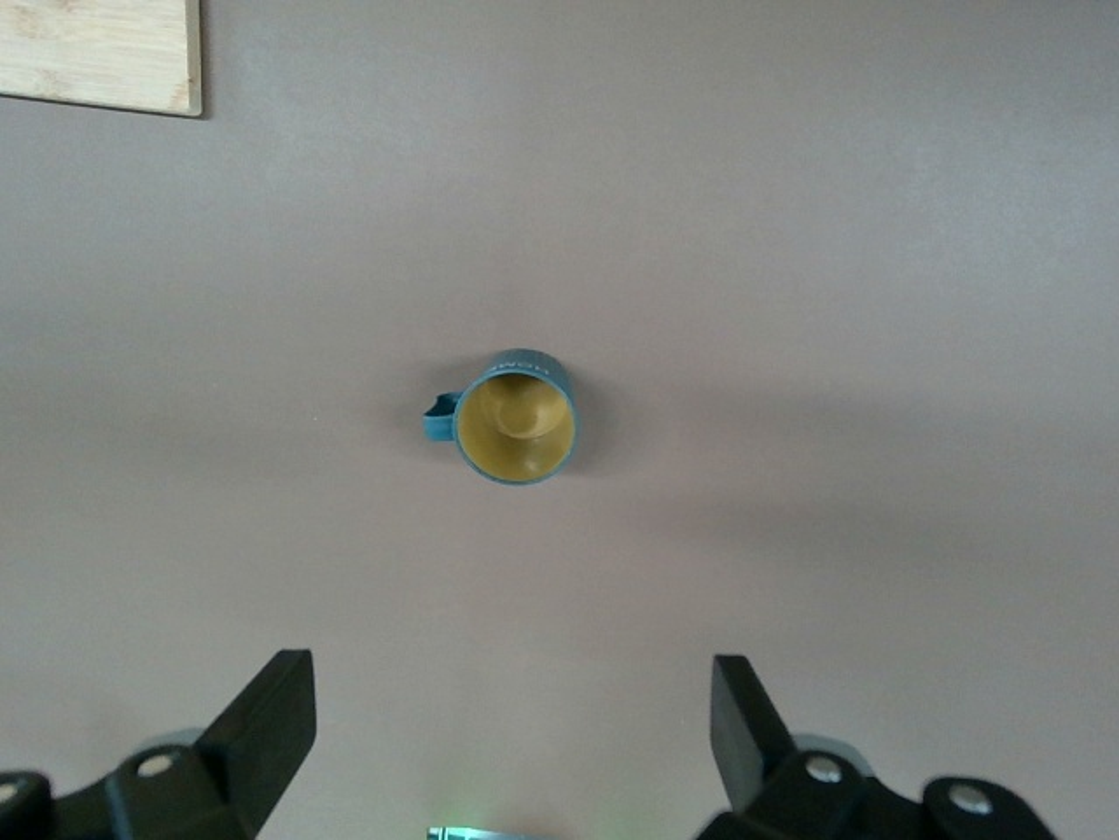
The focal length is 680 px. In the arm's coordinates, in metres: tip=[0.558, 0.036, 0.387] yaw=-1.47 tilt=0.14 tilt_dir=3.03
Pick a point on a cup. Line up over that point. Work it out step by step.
Cup: at (511, 424)
Going straight down, the gripper lands at: (557, 390)
Gap right in the picture ≈ -0.039 m
Gap up in the picture ≈ -0.037 m
Picture right, in the arm's axes = (cos(yaw), sin(yaw)) = (cos(-1.47), sin(-1.47)) = (0.101, -0.995)
Picture up, in the arm's axes = (-sin(yaw), cos(yaw)) = (0.995, 0.101)
Move = gap right × picture right + gap up × picture up = -0.039 × (0.101, -0.995) + (-0.037) × (0.995, 0.101) = (-0.041, 0.035) m
Goal = tip + move = (0.558, 0.036) + (-0.041, 0.035) = (0.517, 0.071) m
Length of the move = √((-0.041)² + 0.035²) = 0.054 m
Lined up already (within 0.02 m)? 0.054 ≥ 0.02, so no
